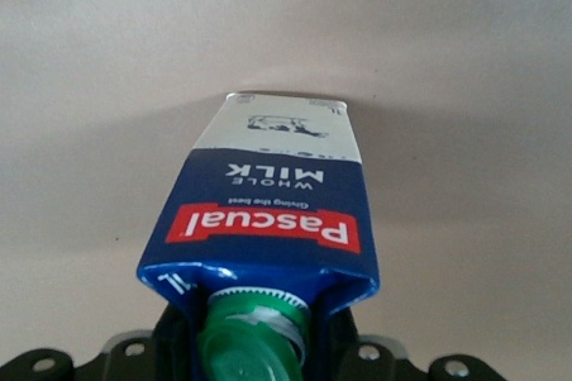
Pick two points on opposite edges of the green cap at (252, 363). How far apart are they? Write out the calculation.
Actual size ~ 2.6 cm
Opposite edges: (203, 366), (299, 361)
Apparent size = sqrt((299 - 203)**2 + (366 - 361)**2) = 96 px
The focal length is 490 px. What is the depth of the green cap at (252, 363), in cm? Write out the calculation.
Depth = focal length * actual size / apparent size = 490 * 2.6 / 96 = 13.3 cm
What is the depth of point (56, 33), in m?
0.307
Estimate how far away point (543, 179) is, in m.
0.333
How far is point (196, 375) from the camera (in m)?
0.139
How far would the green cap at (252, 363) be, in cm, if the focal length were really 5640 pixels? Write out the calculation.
Depth = focal length * actual size / apparent size = 5640 * 2.6 / 96 = 152.8 cm
